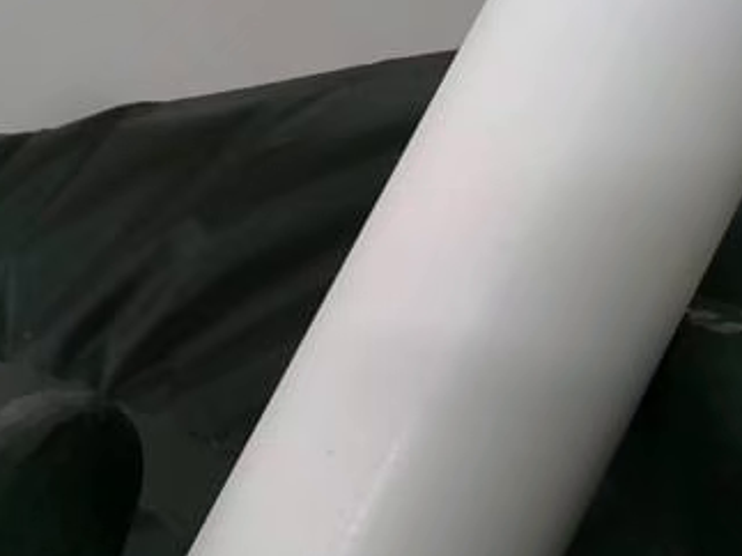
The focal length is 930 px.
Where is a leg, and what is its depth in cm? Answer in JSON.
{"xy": [492, 297], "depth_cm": 8.0}
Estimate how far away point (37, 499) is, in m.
0.078
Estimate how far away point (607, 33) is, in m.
0.083
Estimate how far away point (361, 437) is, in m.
0.079
